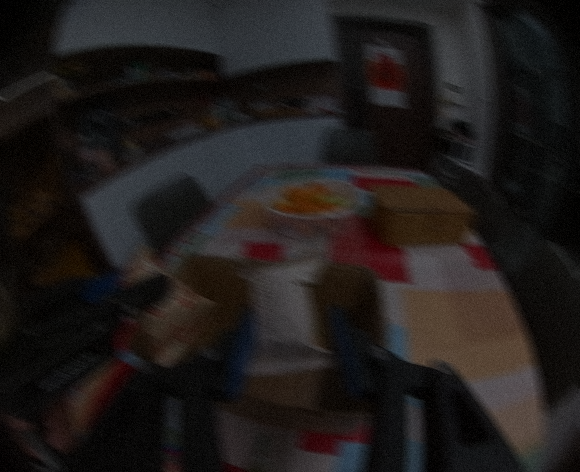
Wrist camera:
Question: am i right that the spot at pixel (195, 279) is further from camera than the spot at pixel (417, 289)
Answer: Nope

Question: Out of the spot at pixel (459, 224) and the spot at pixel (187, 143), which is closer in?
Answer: The spot at pixel (459, 224)

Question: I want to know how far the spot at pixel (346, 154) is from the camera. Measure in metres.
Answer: Around 1.475 meters

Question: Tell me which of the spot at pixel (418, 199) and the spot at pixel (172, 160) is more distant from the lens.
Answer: The spot at pixel (172, 160)

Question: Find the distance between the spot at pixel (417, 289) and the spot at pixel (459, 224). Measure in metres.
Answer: Around 0.224 meters

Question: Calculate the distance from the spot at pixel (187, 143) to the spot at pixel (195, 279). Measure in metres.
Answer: Around 1.270 meters

